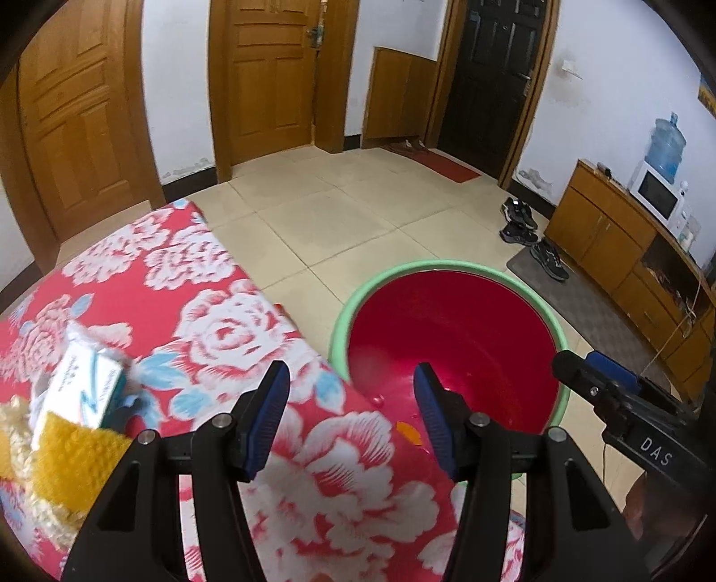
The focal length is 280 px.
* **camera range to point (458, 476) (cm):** 6.2
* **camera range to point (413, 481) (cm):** 13.5
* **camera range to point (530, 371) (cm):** 27.5
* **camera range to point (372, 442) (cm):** 15.1
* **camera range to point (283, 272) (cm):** 102.0
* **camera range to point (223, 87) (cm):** 106.3
